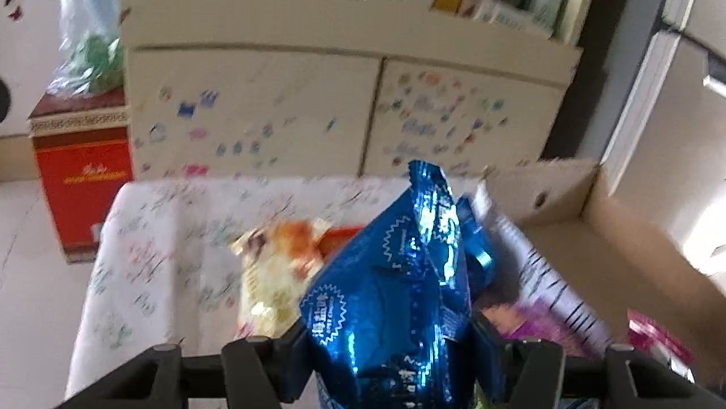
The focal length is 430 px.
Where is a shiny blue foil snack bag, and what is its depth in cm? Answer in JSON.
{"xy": [400, 293], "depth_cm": 11.4}
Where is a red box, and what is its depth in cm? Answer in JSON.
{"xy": [82, 179], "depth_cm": 53.6}
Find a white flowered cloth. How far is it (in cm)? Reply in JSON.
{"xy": [144, 248], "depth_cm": 32.9}
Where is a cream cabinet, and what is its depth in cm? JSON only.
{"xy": [343, 25], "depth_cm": 38.8}
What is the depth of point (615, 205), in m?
0.450
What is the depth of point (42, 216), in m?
0.672
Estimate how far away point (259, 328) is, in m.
0.236
